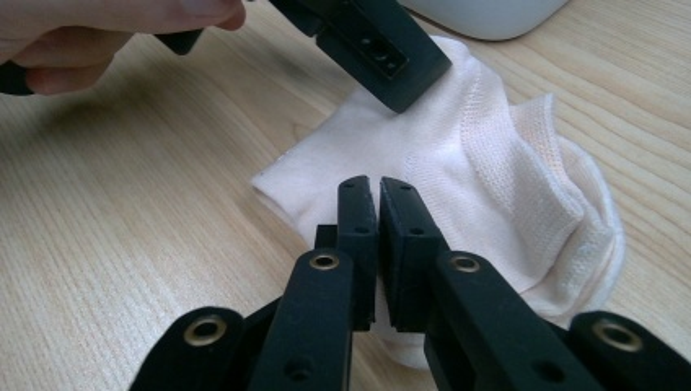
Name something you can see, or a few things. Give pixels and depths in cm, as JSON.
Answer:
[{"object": "small cream knit sock", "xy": [488, 163], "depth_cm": 9.9}]

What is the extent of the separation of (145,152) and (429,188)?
0.364 feet

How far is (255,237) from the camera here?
120mm

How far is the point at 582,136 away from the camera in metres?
0.140

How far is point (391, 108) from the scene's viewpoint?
10.3 cm

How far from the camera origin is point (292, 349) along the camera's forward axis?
48 millimetres

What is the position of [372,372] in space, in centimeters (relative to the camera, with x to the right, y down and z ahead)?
(0.7, 4.7, 9.3)

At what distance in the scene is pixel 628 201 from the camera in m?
0.124

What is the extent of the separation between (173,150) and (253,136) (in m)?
0.032

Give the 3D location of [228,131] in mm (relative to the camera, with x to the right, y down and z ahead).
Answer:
(-47, -26, 145)

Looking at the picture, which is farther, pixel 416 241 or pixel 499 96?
pixel 499 96

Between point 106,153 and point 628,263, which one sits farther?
point 106,153

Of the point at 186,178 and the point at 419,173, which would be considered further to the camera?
the point at 186,178

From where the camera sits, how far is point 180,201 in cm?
12.8

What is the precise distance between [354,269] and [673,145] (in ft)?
0.483

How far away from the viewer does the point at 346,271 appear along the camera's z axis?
63 millimetres

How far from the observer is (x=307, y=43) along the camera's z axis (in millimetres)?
174

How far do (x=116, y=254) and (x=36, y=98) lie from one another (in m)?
0.097
